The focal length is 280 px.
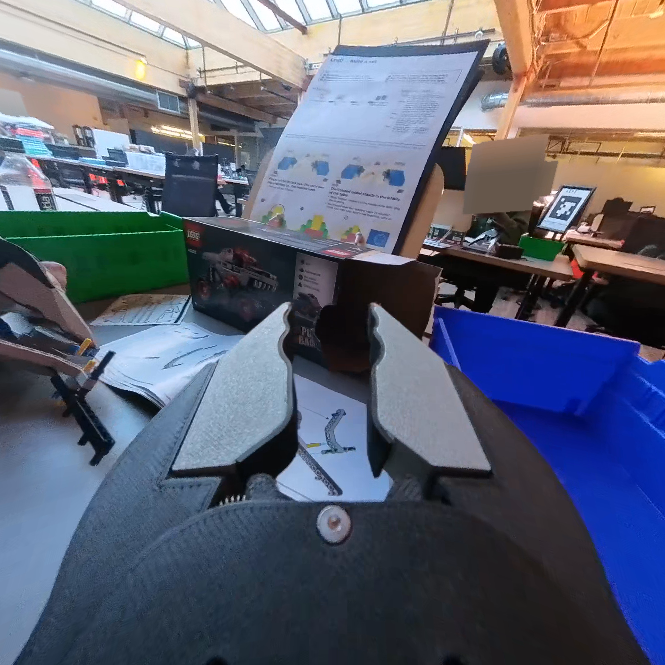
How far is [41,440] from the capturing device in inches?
8.91

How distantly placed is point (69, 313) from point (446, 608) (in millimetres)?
347

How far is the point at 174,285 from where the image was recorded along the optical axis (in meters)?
0.535

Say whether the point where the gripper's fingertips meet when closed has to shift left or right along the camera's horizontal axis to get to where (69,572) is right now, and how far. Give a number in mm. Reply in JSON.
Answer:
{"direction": "left", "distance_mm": 44}

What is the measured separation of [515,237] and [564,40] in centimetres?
501.7

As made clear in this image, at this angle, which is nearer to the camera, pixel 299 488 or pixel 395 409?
pixel 395 409

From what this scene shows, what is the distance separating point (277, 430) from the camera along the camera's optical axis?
2.77 inches

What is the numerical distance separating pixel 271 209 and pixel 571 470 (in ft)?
1.786

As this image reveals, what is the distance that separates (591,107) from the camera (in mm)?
4747

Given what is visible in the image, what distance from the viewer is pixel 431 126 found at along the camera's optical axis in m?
0.425

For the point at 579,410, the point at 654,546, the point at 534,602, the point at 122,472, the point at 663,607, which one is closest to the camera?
the point at 534,602

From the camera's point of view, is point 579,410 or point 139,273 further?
point 139,273

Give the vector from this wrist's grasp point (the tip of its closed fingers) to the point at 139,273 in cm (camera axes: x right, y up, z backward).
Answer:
(-32.7, 8.7, -32.0)

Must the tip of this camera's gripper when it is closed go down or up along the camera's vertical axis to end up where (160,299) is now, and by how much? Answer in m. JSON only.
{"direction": "up", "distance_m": 0.043}

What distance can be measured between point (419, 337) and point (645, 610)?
25.4cm

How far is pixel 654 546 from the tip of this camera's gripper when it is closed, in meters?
0.299

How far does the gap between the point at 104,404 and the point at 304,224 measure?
1.217ft

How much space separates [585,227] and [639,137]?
8.670ft

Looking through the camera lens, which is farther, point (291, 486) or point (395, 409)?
point (291, 486)

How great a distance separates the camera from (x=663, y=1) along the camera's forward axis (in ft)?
10.582

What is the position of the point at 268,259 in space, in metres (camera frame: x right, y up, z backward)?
(-0.079, 0.089, -0.342)

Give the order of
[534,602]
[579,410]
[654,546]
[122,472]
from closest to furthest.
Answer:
1. [534,602]
2. [122,472]
3. [654,546]
4. [579,410]

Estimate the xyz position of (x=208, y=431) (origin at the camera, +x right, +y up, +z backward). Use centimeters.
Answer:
(-3.1, -2.5, -7.0)

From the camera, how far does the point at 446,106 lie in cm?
42.9

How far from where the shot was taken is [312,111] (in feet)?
1.694

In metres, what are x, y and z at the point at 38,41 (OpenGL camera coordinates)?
(-4.903, 4.857, -4.649)

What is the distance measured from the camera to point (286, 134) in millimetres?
517
